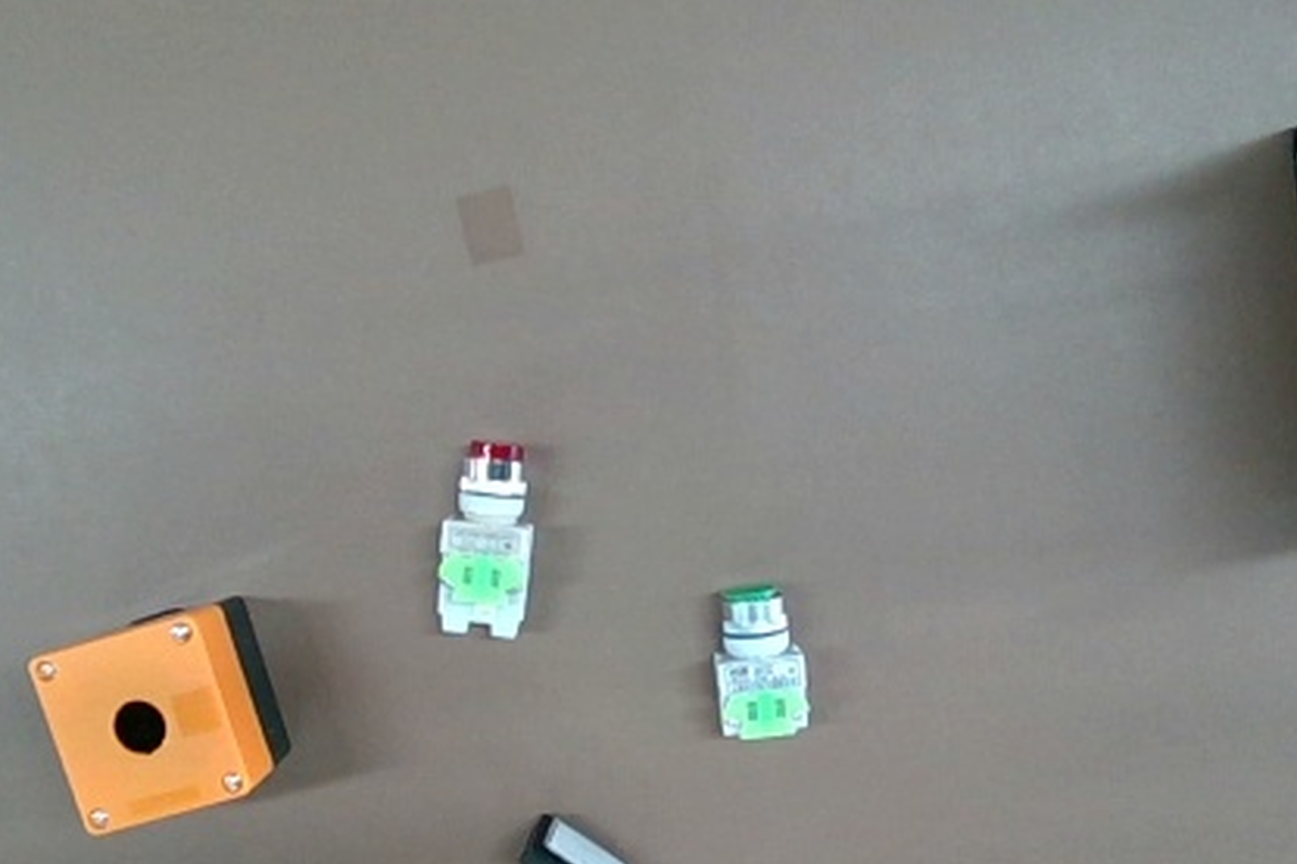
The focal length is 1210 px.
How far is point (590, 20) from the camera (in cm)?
50.4
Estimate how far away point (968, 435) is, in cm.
52.9
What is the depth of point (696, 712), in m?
0.55
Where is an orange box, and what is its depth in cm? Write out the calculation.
Position in the image: (163, 715)
Edge pixels: (58, 753), (268, 684)
Apparent size = sqrt((268 - 58)**2 + (753 - 684)**2) = 221 px
Physical size ~ 8.8 cm
Distance from the camera = focal length * physical size / apparent size = 1210 * 8.8 / 221 = 48.2 cm
